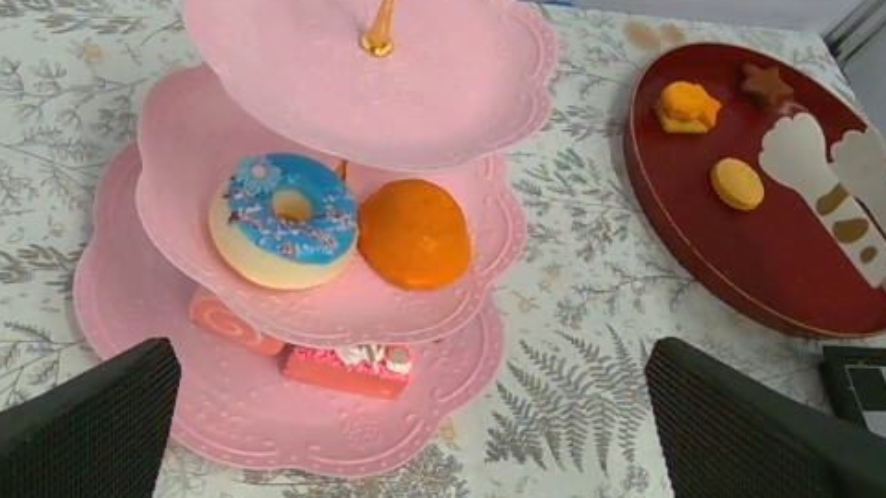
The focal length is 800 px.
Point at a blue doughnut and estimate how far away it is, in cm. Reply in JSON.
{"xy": [311, 239], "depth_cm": 35.9}
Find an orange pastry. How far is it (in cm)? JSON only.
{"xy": [687, 108], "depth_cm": 67.8}
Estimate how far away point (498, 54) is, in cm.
34.2
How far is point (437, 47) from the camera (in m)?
0.34
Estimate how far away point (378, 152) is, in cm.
29.5
